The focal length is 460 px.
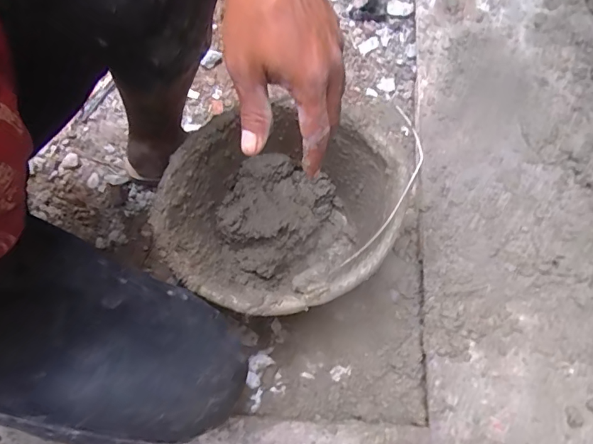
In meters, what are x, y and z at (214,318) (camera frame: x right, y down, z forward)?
(-0.093, 0.111, 0.524)

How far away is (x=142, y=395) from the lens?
1.434 feet

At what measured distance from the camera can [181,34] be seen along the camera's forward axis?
0.470 meters

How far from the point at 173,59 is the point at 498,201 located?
52.2cm

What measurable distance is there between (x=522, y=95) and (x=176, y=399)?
0.709 meters

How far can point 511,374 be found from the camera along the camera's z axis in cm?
63.5

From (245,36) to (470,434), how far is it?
0.572 meters

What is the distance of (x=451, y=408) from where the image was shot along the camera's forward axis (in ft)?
2.046

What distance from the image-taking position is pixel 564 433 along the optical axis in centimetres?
60.5

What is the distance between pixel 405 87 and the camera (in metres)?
0.866

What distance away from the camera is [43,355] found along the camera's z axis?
0.423 meters

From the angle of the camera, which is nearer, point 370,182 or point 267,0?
point 267,0

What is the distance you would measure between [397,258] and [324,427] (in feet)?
0.914

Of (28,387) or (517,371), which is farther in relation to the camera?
(517,371)

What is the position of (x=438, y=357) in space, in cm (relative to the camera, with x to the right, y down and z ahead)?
(20.0, 19.1, 64.8)

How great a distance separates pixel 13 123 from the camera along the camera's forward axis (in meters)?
0.368

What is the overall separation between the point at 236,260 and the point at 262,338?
5.11 inches

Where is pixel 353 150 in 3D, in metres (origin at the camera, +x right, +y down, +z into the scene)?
(0.079, -0.099, 0.635)

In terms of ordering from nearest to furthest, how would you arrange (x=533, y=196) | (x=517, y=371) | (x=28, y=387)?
(x=28, y=387) → (x=517, y=371) → (x=533, y=196)

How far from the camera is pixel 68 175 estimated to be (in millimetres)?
850

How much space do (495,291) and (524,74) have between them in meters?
0.389

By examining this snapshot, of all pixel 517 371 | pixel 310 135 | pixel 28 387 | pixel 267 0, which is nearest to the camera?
pixel 267 0
